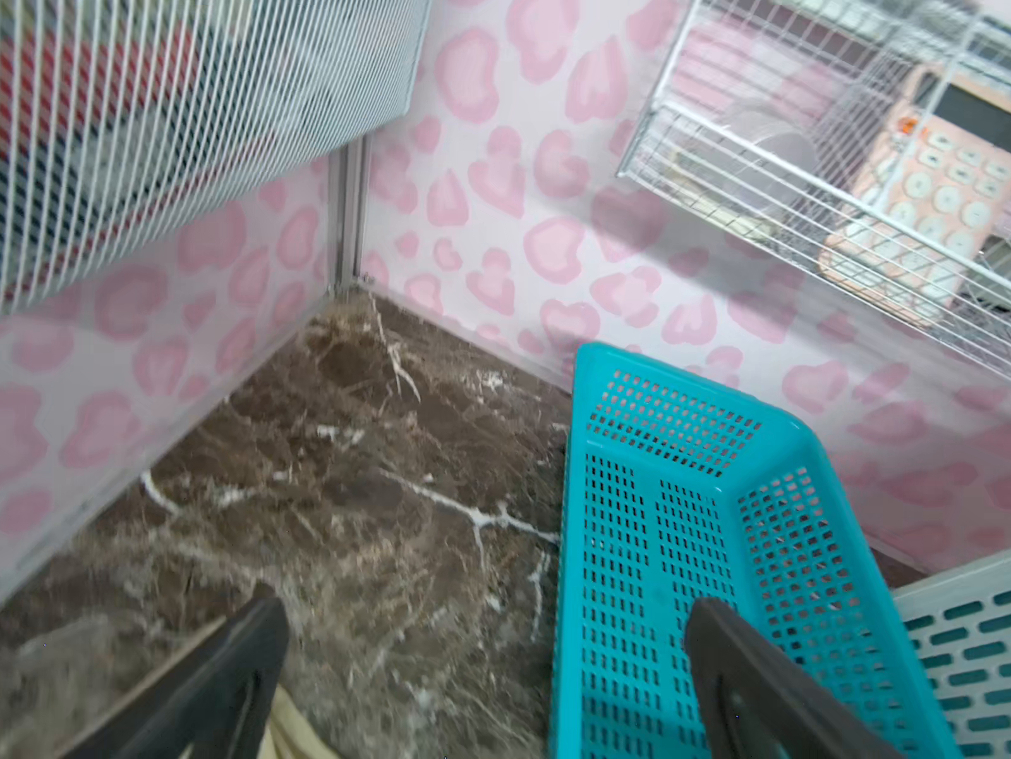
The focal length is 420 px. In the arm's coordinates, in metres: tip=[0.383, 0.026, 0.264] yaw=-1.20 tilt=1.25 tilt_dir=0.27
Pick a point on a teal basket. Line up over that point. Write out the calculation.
Teal basket: pixel (707, 504)
Where the gripper would land: (372, 744)
Error right in the image ≈ 0.316 m
Error up in the image ≈ 0.192 m
Image right, in the arm's axes = (cos(yaw), sin(yaw)) = (cos(-1.20), sin(-1.20)) = (0.362, -0.932)
Image up, in the arm's axes = (-sin(yaw), cos(yaw)) = (0.932, 0.362)
Move = error right × image right + error up × image up = 0.316 × (0.362, -0.932) + 0.192 × (0.932, 0.362) = (0.293, -0.225) m
New position = tip + move = (0.383, 0.026) + (0.293, -0.225) = (0.676, -0.199) m
Length of the move = √(0.293² + (-0.225)²) = 0.369 m
Lined up before the move (within 0.02 m)? 0.369 ≥ 0.02, so no
